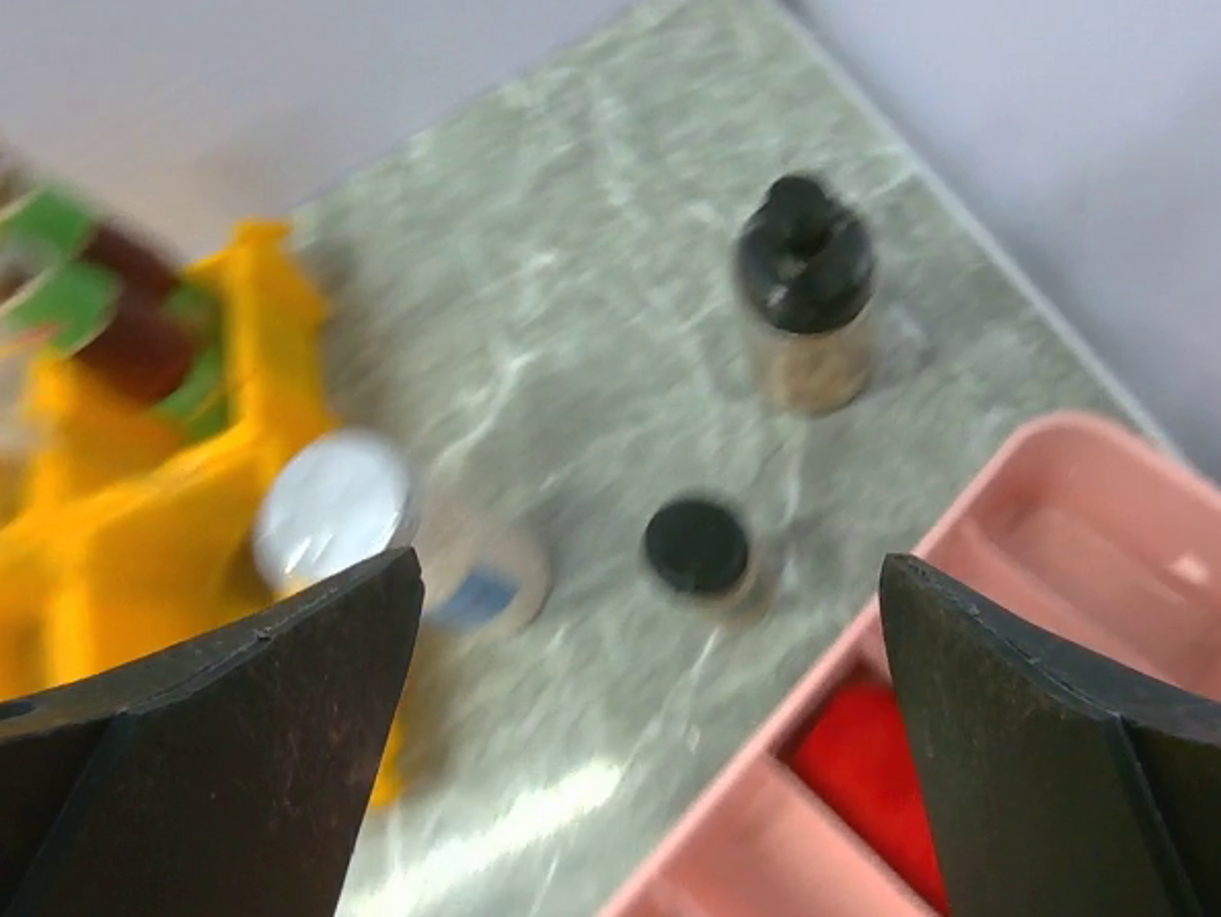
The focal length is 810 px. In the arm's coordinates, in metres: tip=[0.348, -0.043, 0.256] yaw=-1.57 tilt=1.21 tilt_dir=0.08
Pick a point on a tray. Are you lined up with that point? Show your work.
Tray: at (1111, 560)
Spot straight below the gripper: (781, 678)
Error right in the image ≈ 0.138 m
Error up in the image ≈ 0.041 m
Image right, in the arm's axes = (cos(yaw), sin(yaw)) = (cos(-1.57), sin(-1.57)) = (0.001, -1.000)
Image up, in the arm's axes = (-sin(yaw), cos(yaw)) = (1.000, 0.001)
Move = error right × image right + error up × image up = 0.138 × (0.001, -1.000) + 0.041 × (1.000, 0.001) = (0.041, -0.138) m
New position = tip + move = (0.348, -0.043) + (0.041, -0.138) = (0.389, -0.181) m
Distance to move = √(0.041² + (-0.138)²) = 0.144 m
Lined up (within 0.02 m)? 0.144 ≥ 0.02, so no
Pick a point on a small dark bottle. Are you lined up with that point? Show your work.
Small dark bottle: at (699, 549)
Spot straight below the gripper: (781, 678)
Error right in the image ≈ -0.019 m
Error up in the image ≈ 0.039 m
Image right, in the arm's axes = (cos(yaw), sin(yaw)) = (cos(-1.57), sin(-1.57)) = (0.001, -1.000)
Image up, in the arm's axes = (-sin(yaw), cos(yaw)) = (1.000, 0.001)
Move = error right × image right + error up × image up = -0.019 × (0.001, -1.000) + 0.039 × (1.000, 0.001) = (0.039, 0.019) m
New position = tip + move = (0.348, -0.043) + (0.039, 0.019) = (0.387, -0.024) m
Distance to move = √(0.039² + 0.019²) = 0.043 m
Lined up (within 0.02 m)? 0.043 ≥ 0.02, so no
